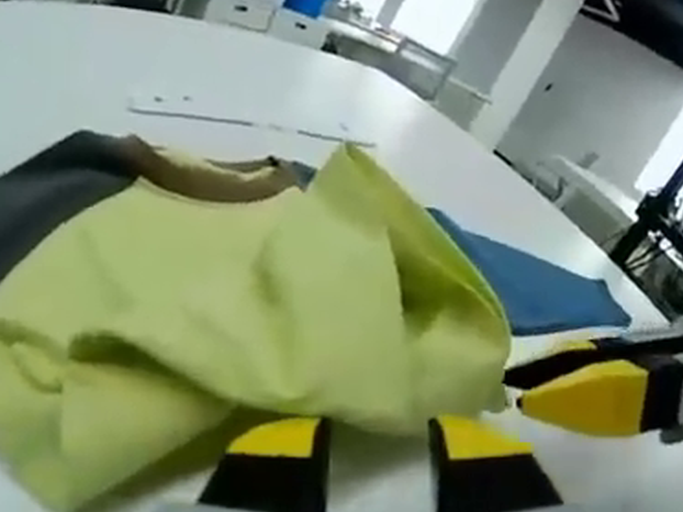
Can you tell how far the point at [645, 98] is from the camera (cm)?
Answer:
335.7
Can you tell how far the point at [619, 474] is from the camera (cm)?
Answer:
18.5
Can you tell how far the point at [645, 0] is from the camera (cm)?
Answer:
251.8
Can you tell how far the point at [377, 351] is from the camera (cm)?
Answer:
14.0
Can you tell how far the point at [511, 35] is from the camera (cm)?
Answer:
348.5
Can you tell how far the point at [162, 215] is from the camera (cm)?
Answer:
20.7
